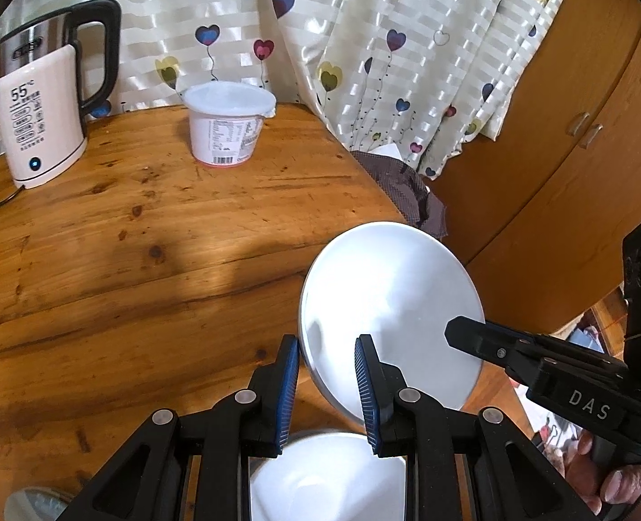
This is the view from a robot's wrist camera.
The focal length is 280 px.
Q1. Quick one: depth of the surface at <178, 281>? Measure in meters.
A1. Close to 0.225 m.

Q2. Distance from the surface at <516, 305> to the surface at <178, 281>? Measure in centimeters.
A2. 100.2 cm

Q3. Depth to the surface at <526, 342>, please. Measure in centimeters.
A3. 10.5 cm from the camera.

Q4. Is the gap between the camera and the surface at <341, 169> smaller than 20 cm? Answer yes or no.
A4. no

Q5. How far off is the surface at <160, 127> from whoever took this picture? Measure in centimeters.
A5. 35.6 cm or so.

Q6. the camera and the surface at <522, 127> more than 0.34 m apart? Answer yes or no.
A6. yes

